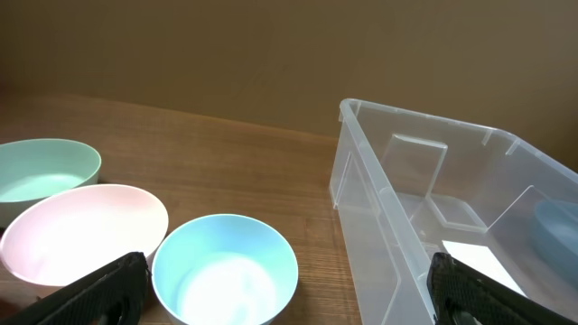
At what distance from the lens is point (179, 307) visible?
247mm

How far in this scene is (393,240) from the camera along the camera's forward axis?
0.660 ft

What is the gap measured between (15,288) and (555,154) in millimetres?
978

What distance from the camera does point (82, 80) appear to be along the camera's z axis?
55.0 cm

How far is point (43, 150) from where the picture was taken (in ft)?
1.13

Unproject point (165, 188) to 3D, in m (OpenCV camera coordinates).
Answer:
(-0.162, 0.033, 0.381)

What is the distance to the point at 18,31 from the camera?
0.50m

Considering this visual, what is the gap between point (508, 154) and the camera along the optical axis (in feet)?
1.37

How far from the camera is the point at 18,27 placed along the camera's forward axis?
50.0 cm

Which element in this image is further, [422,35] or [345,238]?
[422,35]

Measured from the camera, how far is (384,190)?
0.23 m

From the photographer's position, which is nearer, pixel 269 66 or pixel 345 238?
pixel 345 238

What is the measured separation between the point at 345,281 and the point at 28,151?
38.7 centimetres

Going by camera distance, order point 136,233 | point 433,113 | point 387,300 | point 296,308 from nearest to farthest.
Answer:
point 387,300, point 296,308, point 136,233, point 433,113

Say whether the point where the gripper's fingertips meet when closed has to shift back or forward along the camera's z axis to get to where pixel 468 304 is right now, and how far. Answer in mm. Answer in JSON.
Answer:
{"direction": "back", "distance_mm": 20}

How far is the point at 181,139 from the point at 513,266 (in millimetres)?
518

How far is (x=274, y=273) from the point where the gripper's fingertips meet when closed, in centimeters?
20.3

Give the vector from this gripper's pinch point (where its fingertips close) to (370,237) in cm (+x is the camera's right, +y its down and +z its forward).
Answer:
(7.2, 3.2, 16.3)

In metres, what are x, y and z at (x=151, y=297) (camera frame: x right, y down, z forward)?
(-0.120, 0.116, 0.252)

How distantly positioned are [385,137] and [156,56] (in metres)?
0.43

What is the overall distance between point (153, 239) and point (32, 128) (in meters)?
0.32

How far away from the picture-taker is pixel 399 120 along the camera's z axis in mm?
431

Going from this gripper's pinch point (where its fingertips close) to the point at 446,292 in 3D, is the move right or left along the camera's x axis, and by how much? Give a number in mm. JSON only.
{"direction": "right", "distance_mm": 46}

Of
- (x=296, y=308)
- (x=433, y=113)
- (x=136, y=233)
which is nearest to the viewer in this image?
(x=296, y=308)

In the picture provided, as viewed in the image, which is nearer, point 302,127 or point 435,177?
point 435,177

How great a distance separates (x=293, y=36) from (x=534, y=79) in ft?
1.64

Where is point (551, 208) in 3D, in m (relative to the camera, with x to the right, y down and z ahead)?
(0.316, 0.055, 0.350)
